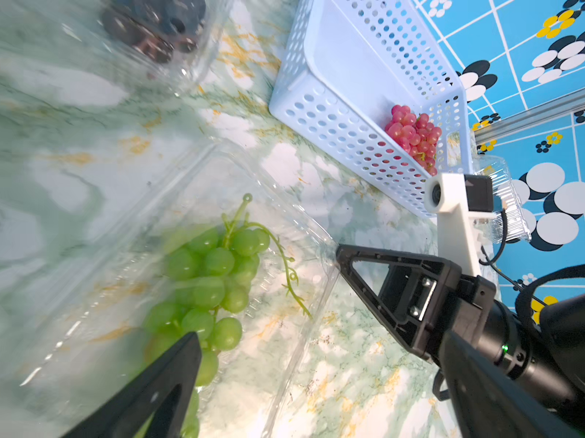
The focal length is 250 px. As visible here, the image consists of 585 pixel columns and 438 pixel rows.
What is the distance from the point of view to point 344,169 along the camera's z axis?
31.3 cm

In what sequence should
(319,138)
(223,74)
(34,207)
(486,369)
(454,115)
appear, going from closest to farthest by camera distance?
(486,369) → (34,207) → (223,74) → (319,138) → (454,115)

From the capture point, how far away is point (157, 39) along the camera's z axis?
0.163 meters

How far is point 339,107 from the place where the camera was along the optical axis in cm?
21.6

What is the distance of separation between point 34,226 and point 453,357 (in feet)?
0.702

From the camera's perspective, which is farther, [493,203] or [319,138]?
[319,138]

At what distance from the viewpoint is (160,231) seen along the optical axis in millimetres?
187

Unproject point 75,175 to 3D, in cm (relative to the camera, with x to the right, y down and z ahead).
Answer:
(-13.3, -2.6, 16.5)

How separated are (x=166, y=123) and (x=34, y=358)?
152 mm

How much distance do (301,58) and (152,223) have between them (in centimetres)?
17.1

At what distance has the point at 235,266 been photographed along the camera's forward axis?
189 mm

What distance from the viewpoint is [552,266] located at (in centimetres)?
57.3

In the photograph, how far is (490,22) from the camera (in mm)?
414

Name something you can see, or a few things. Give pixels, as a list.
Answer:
- clear container (310, 231)

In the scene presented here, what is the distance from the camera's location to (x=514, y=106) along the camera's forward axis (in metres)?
0.614

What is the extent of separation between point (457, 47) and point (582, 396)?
57.1 cm

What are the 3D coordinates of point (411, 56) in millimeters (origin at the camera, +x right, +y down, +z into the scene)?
(206, -263, 393)
